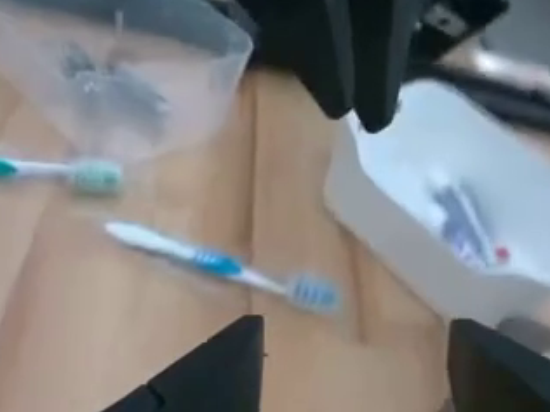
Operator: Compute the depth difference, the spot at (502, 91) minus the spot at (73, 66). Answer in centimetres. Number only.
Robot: 18.2
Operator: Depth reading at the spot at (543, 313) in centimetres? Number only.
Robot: 42.8
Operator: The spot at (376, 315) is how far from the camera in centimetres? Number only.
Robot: 38.2
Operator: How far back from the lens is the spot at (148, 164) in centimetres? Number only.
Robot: 43.5
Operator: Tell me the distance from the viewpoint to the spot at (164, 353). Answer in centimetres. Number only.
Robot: 32.1
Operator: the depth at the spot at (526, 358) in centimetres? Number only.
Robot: 8.1
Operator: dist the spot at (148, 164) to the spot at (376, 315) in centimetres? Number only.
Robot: 20.3
